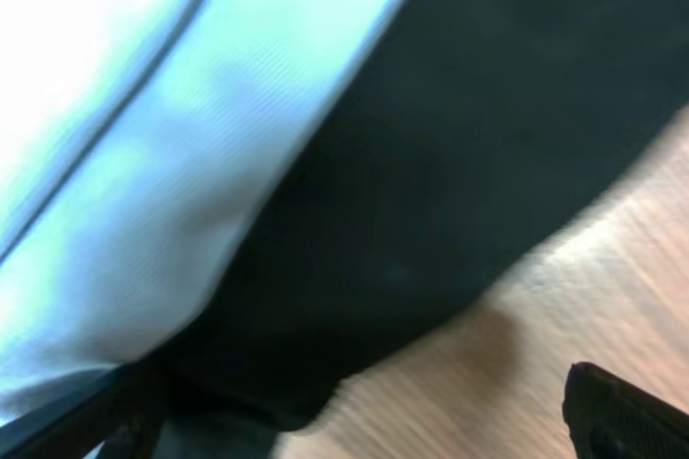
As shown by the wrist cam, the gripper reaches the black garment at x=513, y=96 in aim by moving up.
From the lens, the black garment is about 0.093 meters away.
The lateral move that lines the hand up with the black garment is 0.033 meters to the right.
